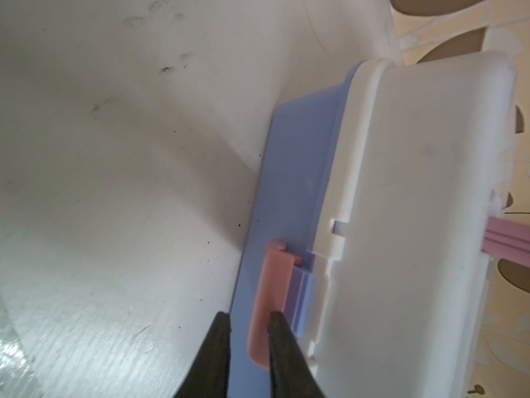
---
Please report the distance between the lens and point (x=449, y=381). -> About 9.5 centimetres
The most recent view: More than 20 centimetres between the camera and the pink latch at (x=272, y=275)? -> No
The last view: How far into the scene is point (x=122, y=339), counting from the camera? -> About 12.6 centimetres
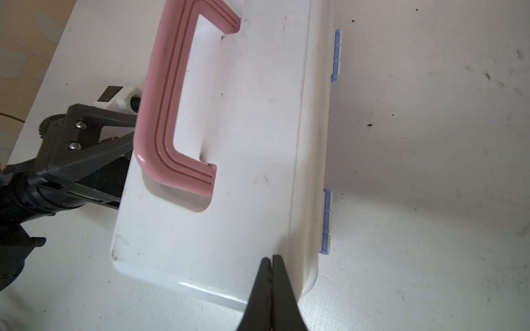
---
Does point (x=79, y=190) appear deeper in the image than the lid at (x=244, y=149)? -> Yes
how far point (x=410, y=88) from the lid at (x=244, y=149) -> About 23.0 centimetres
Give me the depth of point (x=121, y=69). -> About 35.6 centimetres
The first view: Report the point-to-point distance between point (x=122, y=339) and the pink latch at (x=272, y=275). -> About 10.1 centimetres
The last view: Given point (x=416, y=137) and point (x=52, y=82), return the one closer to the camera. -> Point (x=416, y=137)
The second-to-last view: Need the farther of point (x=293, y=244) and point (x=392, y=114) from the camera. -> Point (x=293, y=244)
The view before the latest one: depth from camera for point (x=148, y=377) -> About 13.9 centimetres
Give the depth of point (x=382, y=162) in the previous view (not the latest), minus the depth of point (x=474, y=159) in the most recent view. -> -8.3 centimetres
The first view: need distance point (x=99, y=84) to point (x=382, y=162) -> About 14.4 centimetres
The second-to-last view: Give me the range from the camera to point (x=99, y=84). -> About 10.5 centimetres
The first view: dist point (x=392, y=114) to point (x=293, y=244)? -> About 8.4 centimetres
